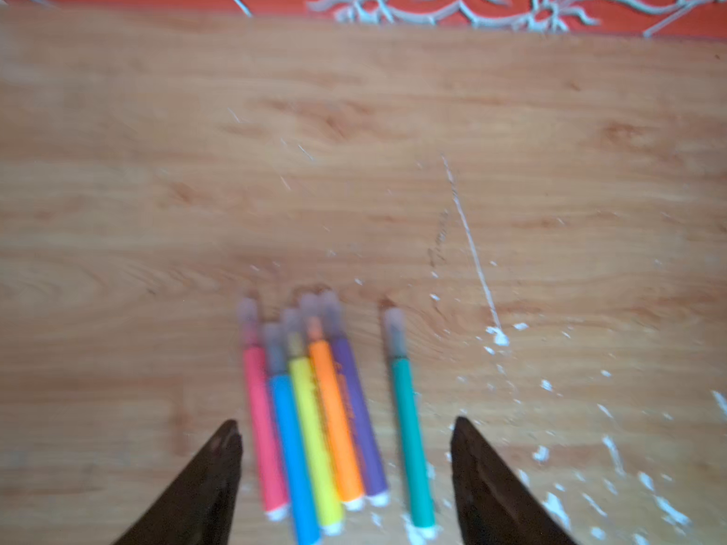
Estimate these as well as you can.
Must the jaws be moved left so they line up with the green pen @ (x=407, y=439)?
no

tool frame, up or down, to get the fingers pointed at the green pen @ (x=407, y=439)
down

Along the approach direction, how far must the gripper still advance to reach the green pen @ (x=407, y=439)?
7.6 cm

